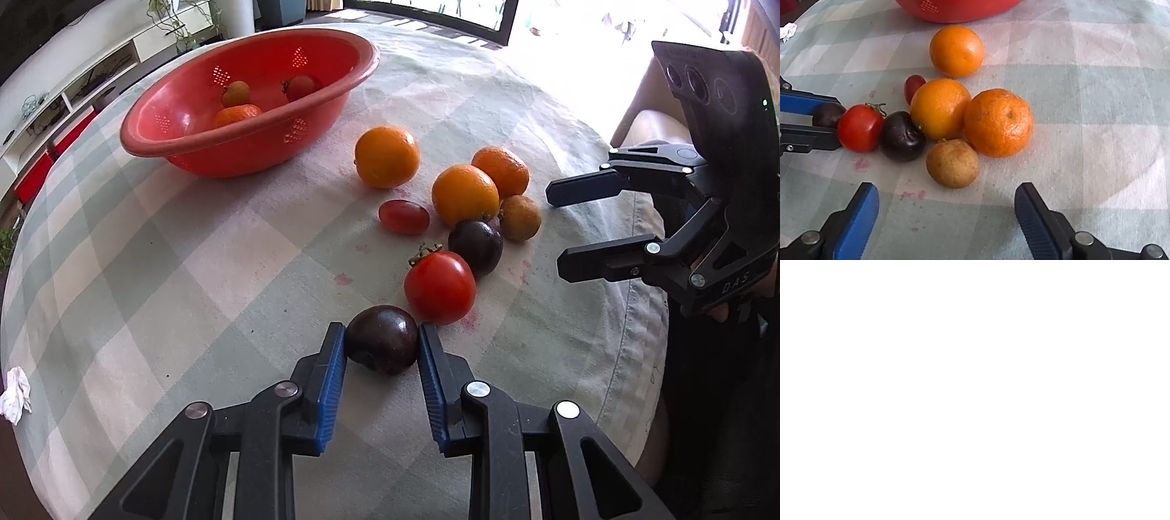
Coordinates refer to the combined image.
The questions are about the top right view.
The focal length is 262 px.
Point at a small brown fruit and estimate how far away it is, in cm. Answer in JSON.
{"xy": [953, 163], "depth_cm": 12.8}
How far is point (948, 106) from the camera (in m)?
0.14
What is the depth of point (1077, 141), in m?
0.14
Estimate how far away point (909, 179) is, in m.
0.15
